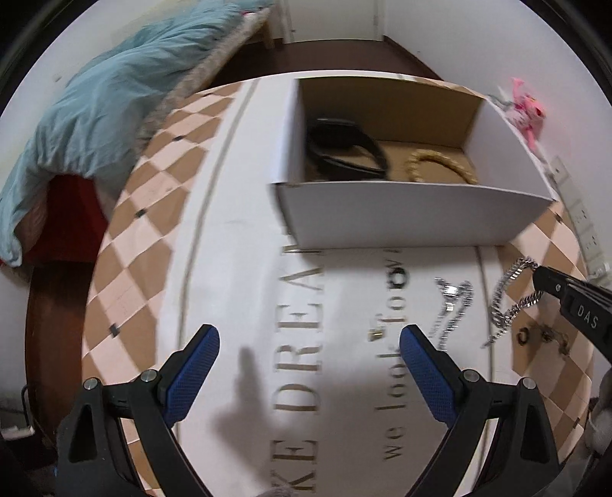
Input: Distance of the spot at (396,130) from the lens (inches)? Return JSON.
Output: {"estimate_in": 7.2}
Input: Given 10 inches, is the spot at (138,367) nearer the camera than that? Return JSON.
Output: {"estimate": true}
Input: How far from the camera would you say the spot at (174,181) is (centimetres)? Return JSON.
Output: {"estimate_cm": 20.8}
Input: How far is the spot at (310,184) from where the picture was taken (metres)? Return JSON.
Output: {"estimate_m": 0.098}
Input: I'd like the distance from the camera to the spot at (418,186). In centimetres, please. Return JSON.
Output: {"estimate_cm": 9.4}
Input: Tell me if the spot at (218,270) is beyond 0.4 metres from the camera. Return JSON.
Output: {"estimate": false}
